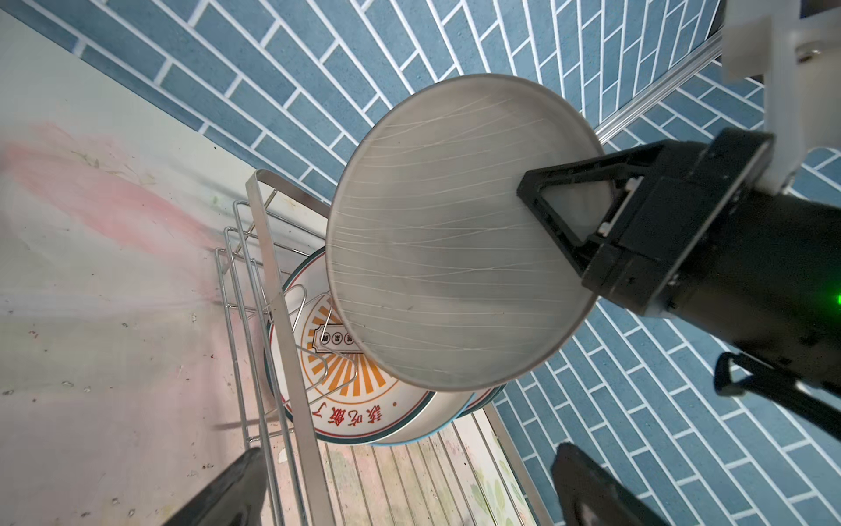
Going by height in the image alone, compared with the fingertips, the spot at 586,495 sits lower.
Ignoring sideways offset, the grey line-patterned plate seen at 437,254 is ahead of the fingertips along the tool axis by 5.8 inches.
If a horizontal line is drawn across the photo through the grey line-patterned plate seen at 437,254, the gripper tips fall below it.
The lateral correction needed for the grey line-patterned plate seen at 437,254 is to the right.
